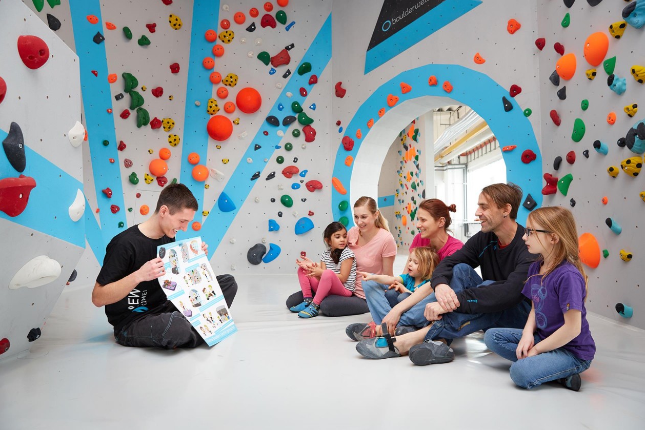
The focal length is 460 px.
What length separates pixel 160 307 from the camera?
2.32 metres

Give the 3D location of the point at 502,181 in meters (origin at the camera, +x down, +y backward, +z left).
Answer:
(-0.80, -10.77, -4.23)

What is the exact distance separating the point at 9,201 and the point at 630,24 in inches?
125

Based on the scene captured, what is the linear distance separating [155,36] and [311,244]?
3.03 meters

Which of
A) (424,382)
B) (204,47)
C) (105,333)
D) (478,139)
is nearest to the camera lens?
(424,382)

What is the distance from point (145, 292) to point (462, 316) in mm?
1516

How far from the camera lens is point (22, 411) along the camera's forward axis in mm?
1483

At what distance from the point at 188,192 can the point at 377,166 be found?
363cm

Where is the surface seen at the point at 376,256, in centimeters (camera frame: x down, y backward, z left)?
(28, -313, -37)

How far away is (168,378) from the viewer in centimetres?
182

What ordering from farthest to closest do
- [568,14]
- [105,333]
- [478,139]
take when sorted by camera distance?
[478,139]
[568,14]
[105,333]

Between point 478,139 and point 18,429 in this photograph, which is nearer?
point 18,429

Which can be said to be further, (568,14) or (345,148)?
(345,148)

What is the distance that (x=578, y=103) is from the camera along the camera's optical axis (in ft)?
9.91

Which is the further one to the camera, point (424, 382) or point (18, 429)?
point (424, 382)

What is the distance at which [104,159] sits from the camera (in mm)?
4718

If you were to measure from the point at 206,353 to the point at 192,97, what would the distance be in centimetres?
409

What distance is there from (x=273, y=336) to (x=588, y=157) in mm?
2281

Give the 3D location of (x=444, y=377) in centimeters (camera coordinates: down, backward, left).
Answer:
(65, -184, -49)

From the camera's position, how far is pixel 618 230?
2.71 meters

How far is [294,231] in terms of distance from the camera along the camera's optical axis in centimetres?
573

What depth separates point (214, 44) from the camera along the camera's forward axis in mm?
5600

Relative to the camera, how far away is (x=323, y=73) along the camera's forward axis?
229 inches
